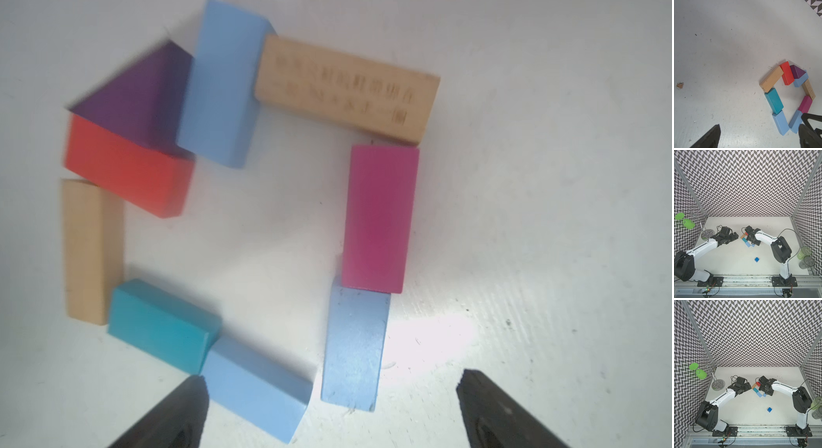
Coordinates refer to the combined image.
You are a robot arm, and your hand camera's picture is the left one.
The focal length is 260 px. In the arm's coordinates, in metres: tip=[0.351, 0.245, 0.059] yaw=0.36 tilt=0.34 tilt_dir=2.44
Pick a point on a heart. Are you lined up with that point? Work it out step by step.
Heart: pixel (378, 220)
Spot straight below the gripper: (323, 328)
Error right in the image ≈ 0.022 m
Error up in the image ≈ 0.050 m
Image right, in the arm's axes = (cos(yaw), sin(yaw)) = (cos(0.36), sin(0.36)) = (0.936, 0.352)
Image up, in the arm's axes = (-sin(yaw), cos(yaw)) = (-0.352, 0.936)
Move = error right × image right + error up × image up = 0.022 × (0.936, 0.352) + 0.050 × (-0.352, 0.936) = (0.003, 0.055) m
Goal = tip + move = (0.351, 0.245) + (0.003, 0.055) = (0.354, 0.300) m
Length of the move = √(0.003² + 0.055²) = 0.055 m
Lined up (within 0.02 m)? 0.055 ≥ 0.02, so no
